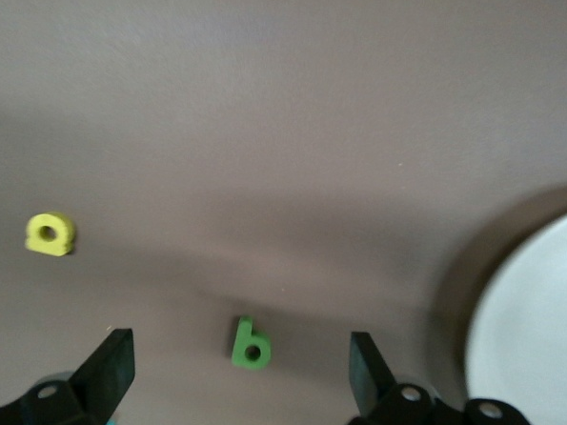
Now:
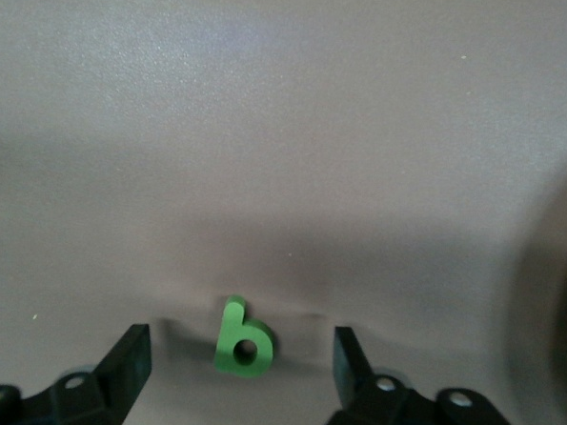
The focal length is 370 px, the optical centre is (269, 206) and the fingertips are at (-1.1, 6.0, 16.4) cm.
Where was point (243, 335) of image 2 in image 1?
[251, 343]
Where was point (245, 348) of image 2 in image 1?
[252, 349]
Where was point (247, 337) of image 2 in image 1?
[254, 344]
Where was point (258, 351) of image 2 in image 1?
[261, 353]
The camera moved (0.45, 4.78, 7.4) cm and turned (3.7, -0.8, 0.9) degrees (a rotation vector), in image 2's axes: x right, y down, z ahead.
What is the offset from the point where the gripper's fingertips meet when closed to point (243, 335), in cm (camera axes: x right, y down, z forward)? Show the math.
In image 1: (251, 343)
Lens distortion: small
Without the rotation = (251, 343) rotated by (-3.7, 0.8, -0.9) degrees = (258, 371)
Shift in y = 371 - 335 = 36 px
Pixels from centre = 371 - 206 = 165 px
Depth = (focal length · move down - pixels from centre · move ahead) / shift = (370 · 4.78 - 165 · 7.4) / 36 = (1768.6 - 1221) / 36 = 547.6 / 36 = 15.2 cm
Right of the camera = (x - centre x) · depth / focal length = (243 - 269) · 15.2 / 370 = -1.1 cm
Down from the camera = (y - centre y) · depth / focal length = (335 - 206) · 15.2 / 370 = 5.3 cm
From the fingertips = (right, down, depth) - fingertips = (-1.1, 5.3, 15.2) - (-1.1, 6.0, 16.4) = (0.0, -0.7, -1.2) cm
Between the fingers? yes
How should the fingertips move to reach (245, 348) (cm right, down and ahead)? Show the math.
In image 1: (252, 349)
Lens distortion: small
Without the rotation = (252, 349) rotated by (-3.7, 0.8, -0.9) degrees = (259, 377)
Shift in y = 377 - 348 = 29 px
Pixels from centre = 377 - 206 = 171 px
Depth = (focal length · move down - pixels from centre · move ahead) / shift = (370 · 4.78 - 171 · 7.4) / 29 = (1768.6 - 1265.4) / 29 = 503.2 / 29 = 17.4 cm
Right of the camera = (x - centre x) · depth / focal length = (245 - 269) · 17.4 / 370 = -1.1 cm
Down from the camera = (y - centre y) · depth / focal length = (348 - 206) · 17.4 / 370 = 6.7 cm
From the fingertips = (right, down, depth) - fingertips = (-1.1, 6.7, 17.4) - (-1.1, 6.0, 16.4) = (0.0, 0.7, 1.0) cm
Between the fingers? maybe
